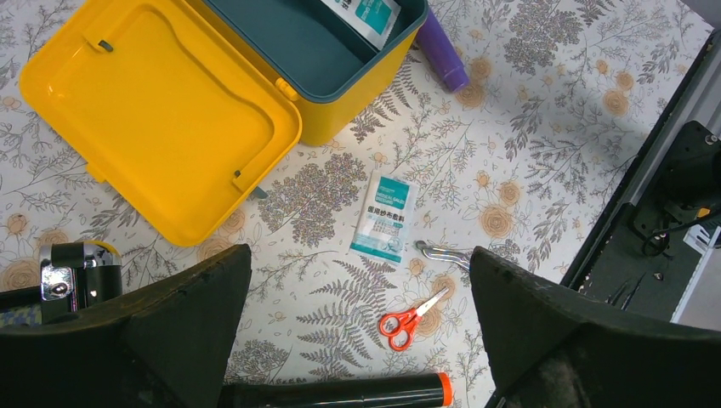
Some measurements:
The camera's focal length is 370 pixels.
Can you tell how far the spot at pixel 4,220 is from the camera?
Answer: roughly 14.4 in
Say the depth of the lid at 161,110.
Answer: roughly 13.1 in
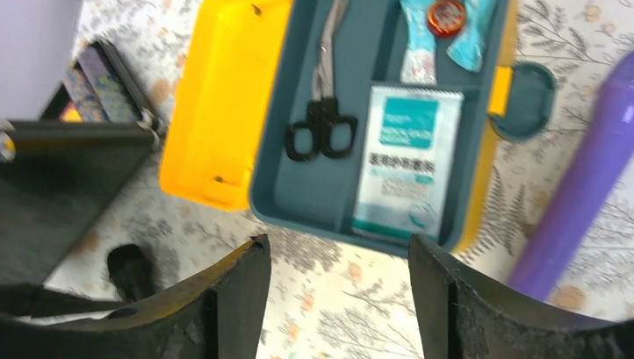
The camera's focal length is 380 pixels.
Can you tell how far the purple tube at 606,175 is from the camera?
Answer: roughly 10.1 in
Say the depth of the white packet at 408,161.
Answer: roughly 9.6 in
